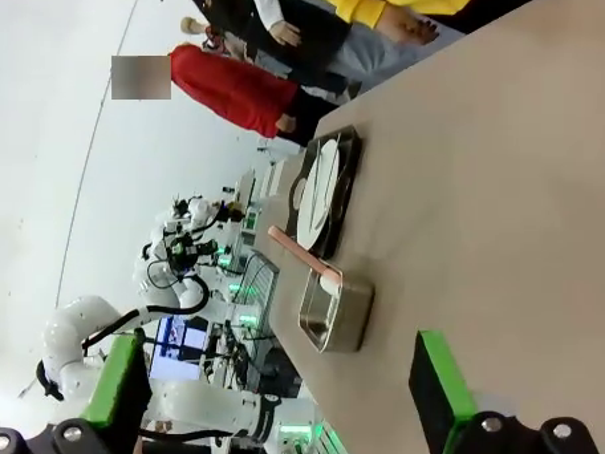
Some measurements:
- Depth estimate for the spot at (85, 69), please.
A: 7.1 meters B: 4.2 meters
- B
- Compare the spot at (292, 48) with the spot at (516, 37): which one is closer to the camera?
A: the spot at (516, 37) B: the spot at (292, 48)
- A
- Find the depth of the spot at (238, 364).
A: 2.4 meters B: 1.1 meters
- A
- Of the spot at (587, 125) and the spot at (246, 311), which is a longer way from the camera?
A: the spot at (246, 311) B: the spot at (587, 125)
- A
